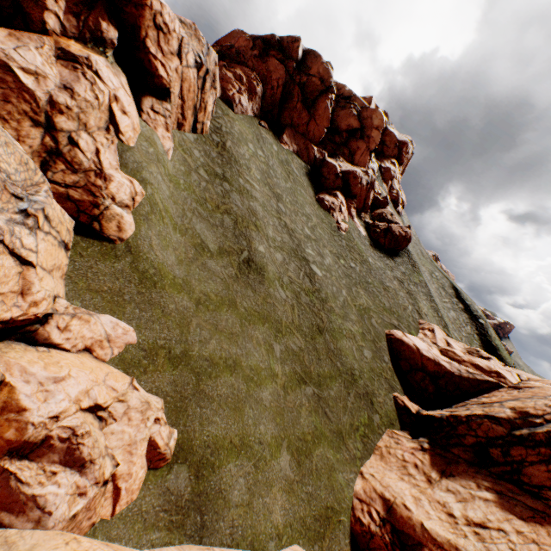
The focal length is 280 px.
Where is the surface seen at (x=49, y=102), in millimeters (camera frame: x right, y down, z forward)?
(-8485, -6481, 10344)

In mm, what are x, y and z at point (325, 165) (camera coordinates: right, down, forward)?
(7025, -15576, 39094)

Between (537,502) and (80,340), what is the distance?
21.6 meters

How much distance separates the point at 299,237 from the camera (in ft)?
86.8

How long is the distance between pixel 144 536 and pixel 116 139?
623 inches

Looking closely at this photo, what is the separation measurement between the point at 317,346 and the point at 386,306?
14567mm

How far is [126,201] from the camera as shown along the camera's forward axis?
12.1m

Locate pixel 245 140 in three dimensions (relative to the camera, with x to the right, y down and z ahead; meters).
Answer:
(-2.95, -13.39, 27.38)

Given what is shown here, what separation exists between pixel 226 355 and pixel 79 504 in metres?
7.57

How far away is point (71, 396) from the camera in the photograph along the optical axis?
7820 mm

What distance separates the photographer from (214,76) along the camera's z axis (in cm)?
2130

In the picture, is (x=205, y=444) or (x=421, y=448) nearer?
(x=205, y=444)

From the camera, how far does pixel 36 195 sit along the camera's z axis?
25.3ft

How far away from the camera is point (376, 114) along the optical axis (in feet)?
155

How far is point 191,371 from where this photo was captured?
479 inches

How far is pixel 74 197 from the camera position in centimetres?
1064

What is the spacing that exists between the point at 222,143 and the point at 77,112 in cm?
1335

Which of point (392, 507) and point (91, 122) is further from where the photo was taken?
point (392, 507)

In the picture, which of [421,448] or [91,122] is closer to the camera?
[91,122]

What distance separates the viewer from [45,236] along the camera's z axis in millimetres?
7855

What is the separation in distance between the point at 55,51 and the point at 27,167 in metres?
7.95

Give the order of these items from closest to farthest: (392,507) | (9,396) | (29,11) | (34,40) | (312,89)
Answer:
(9,396) → (34,40) → (29,11) → (392,507) → (312,89)

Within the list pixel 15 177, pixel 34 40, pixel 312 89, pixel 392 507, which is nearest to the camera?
pixel 15 177
